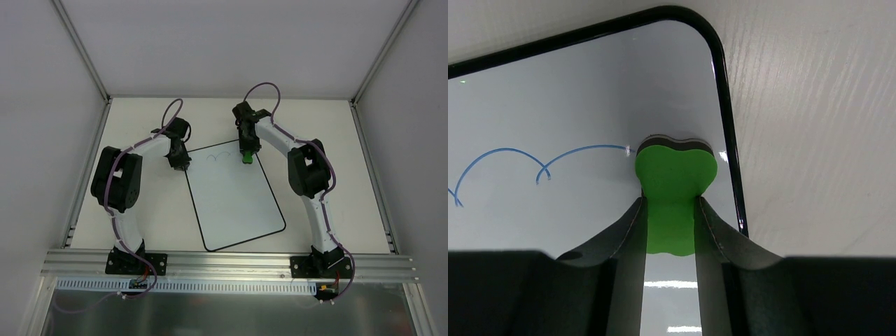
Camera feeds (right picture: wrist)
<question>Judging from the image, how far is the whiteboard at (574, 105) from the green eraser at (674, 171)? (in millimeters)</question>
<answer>I get 63 millimeters.</answer>
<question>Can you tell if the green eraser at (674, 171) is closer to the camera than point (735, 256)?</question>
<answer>no</answer>
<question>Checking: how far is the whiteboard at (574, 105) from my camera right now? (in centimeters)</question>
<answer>Close to 14.1 centimeters.</answer>
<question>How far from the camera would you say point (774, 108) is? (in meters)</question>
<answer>Around 0.145 meters.</answer>
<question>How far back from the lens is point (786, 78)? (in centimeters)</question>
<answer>Looks like 13.8 centimeters.</answer>
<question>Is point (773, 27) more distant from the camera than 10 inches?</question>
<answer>no</answer>
